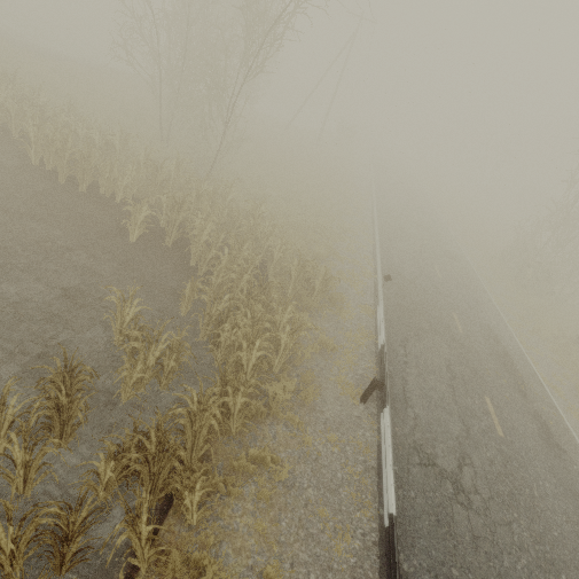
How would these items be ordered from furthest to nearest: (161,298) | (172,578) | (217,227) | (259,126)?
(259,126)
(217,227)
(161,298)
(172,578)

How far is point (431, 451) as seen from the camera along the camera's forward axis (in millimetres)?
8994

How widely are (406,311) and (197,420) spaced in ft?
33.4

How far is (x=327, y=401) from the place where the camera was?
9343 mm

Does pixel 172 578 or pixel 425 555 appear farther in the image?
pixel 425 555

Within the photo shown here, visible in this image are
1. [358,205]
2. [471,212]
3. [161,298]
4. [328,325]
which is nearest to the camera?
[161,298]

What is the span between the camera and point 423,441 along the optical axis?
9.15 m

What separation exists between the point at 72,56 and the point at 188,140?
1567 centimetres

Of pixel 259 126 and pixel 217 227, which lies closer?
pixel 217 227

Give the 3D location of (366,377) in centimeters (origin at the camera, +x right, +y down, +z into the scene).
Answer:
(225, 251, 1060)

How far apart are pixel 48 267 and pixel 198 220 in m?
4.31

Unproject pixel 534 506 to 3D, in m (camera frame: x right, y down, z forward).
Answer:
(5.91, 5.17, 8.72)

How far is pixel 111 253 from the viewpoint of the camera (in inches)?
441

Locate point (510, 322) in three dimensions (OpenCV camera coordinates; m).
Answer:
(11.45, 1.69, 18.24)

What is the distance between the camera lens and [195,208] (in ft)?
43.5

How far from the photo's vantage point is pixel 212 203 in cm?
1418

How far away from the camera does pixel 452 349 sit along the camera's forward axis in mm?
13333

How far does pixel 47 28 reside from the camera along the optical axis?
3358 cm

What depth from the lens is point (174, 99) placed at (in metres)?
18.3

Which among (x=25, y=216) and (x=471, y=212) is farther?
(x=471, y=212)
